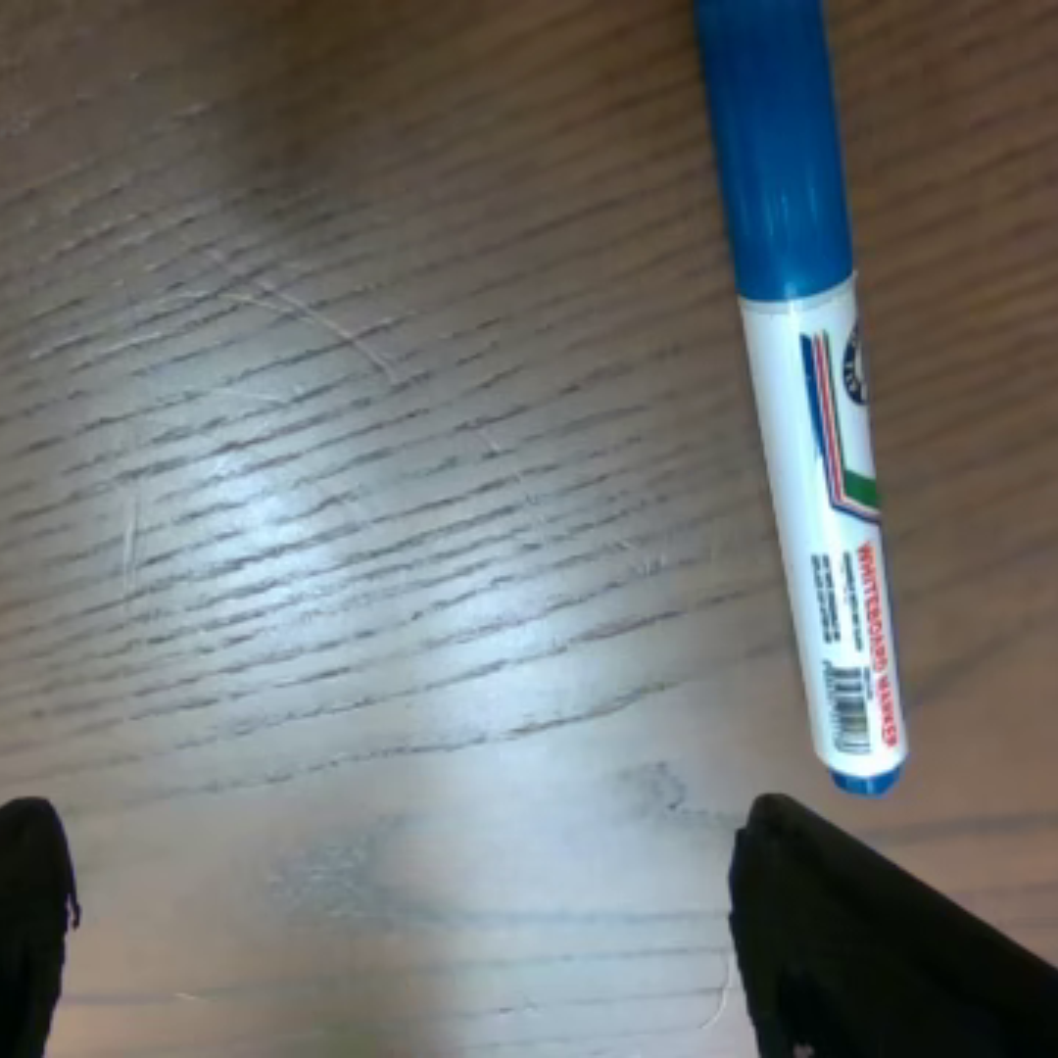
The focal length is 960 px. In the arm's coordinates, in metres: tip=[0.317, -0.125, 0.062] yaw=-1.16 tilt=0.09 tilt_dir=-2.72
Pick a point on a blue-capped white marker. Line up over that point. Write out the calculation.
Blue-capped white marker: at (812, 312)
Going straight down, the gripper lands at: (399, 506)
Error right in the image ≈ 0.054 m
Error up in the image ≈ 0.040 m
Image right, in the arm's axes = (cos(yaw), sin(yaw)) = (cos(-1.16), sin(-1.16)) = (0.399, -0.917)
Image up, in the arm's axes = (-sin(yaw), cos(yaw)) = (0.917, 0.399)
Move = error right · image right + error up · image up = 0.054 · (0.399, -0.917) + 0.040 · (0.917, 0.399) = (0.058, -0.034) m
Goal = tip + move = (0.317, -0.125) + (0.058, -0.034) = (0.375, -0.159) m
Length of the move = √(0.058² + (-0.034)²) = 0.067 m
Lined up before moving (within 0.02 m)? 0.067 ≥ 0.02, so no
